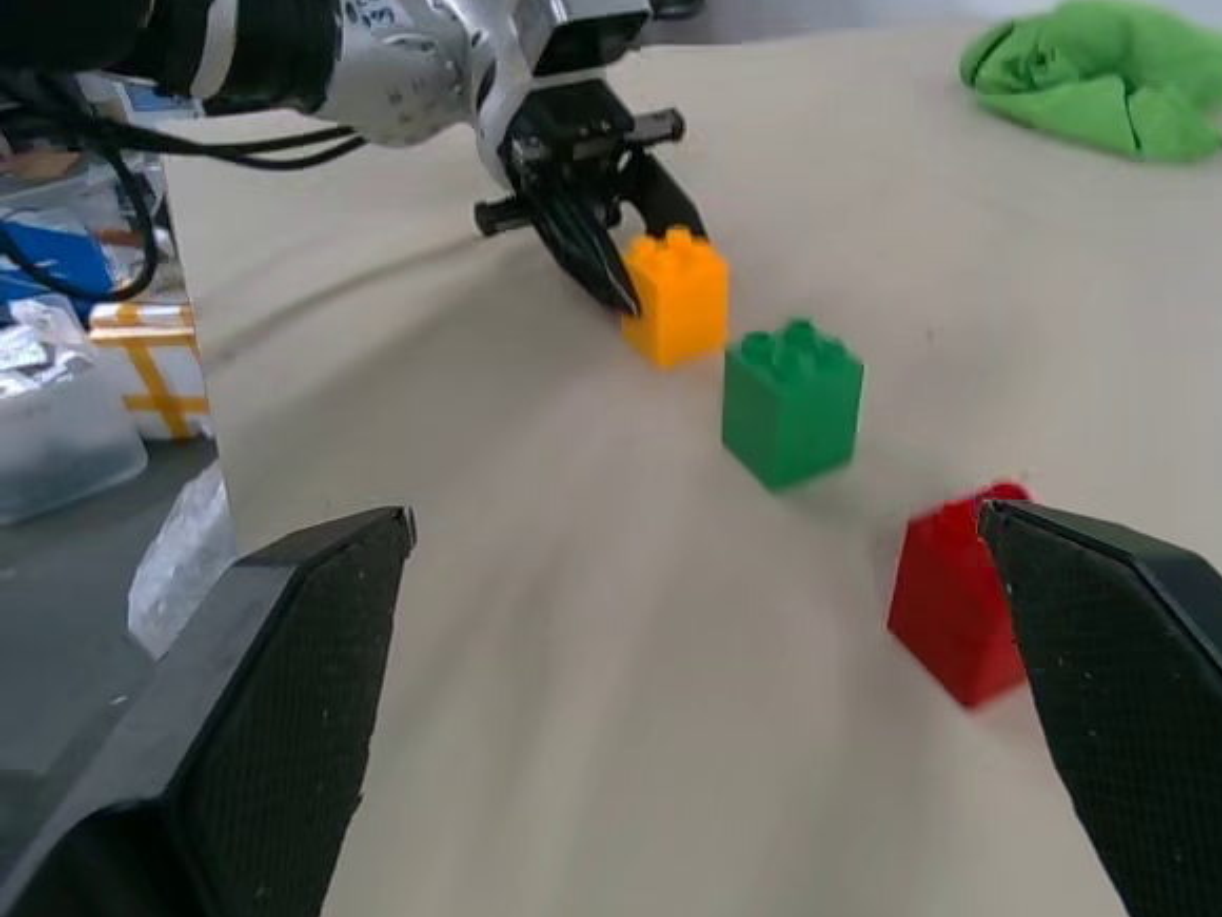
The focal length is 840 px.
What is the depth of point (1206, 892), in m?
0.06
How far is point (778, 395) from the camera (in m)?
0.24
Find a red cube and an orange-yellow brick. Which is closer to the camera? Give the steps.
Red cube: at (949, 612), depth ≈ 18.9 cm
Orange-yellow brick: at (681, 277), depth ≈ 30.0 cm
Comparison: 18.9 < 30.0
Closer: red cube
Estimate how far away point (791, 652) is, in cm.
20.9
